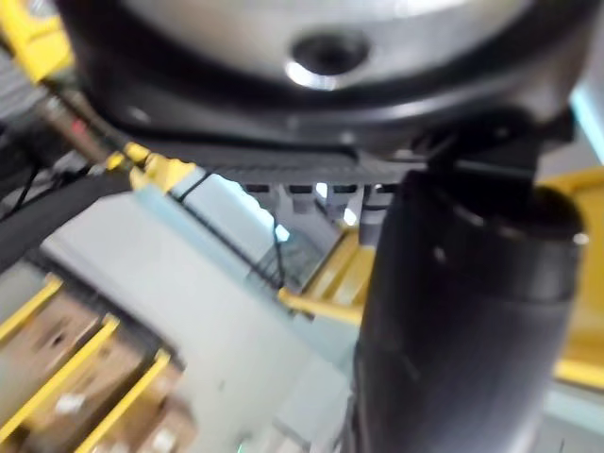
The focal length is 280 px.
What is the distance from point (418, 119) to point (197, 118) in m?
0.036

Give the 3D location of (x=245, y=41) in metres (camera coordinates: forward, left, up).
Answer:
(0.040, 0.010, 0.029)

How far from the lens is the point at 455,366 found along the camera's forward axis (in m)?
0.048

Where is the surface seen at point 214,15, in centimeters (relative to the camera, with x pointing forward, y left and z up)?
(3.8, 1.4, 3.1)

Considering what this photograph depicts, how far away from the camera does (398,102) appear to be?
0.042 m

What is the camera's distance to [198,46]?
0.136 ft

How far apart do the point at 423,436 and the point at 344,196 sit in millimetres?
73

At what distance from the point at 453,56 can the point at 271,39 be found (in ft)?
0.084

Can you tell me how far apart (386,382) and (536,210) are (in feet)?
0.136

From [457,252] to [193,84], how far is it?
0.159 ft

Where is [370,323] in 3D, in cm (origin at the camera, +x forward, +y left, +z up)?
(6.3, -1.3, -1.8)

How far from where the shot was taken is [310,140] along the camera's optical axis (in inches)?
1.95

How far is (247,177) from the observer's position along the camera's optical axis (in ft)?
0.236

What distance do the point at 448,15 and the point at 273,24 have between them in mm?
23

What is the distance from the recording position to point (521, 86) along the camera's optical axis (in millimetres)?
40

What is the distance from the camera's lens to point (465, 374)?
4.7 cm

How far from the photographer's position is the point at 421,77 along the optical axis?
4.1cm

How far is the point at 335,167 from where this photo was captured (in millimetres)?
58
